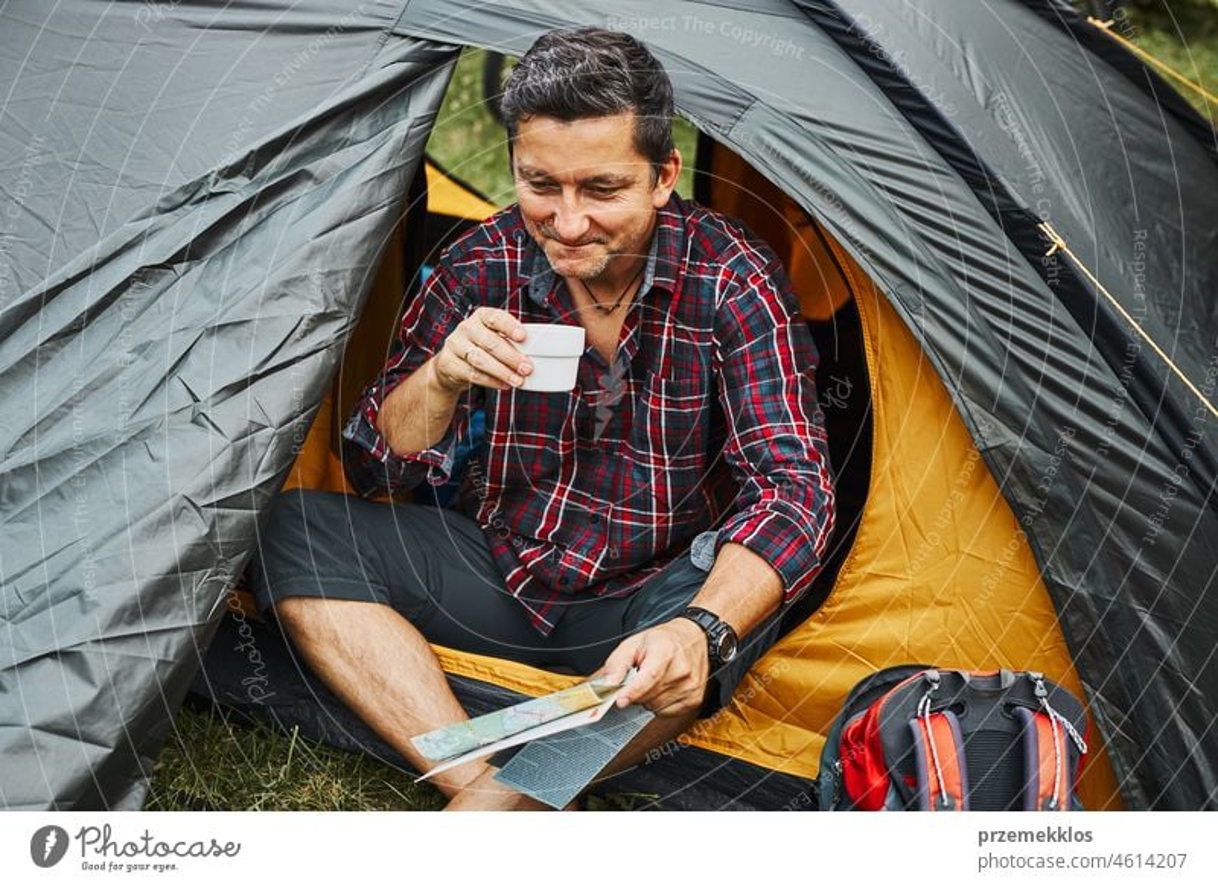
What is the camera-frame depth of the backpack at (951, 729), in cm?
179.2
